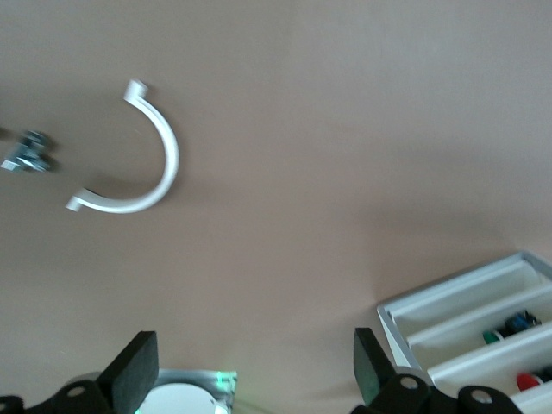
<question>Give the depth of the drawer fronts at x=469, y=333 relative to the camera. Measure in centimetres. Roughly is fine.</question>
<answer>52cm</answer>
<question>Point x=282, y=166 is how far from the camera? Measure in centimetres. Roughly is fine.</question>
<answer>48cm</answer>
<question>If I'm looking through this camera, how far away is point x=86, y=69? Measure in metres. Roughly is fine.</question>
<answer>0.40m</answer>
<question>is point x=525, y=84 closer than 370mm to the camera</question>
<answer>Nope</answer>
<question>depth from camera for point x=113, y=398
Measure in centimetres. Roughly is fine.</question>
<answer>11cm</answer>
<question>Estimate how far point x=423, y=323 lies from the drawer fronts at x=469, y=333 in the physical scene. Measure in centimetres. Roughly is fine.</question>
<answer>8cm</answer>
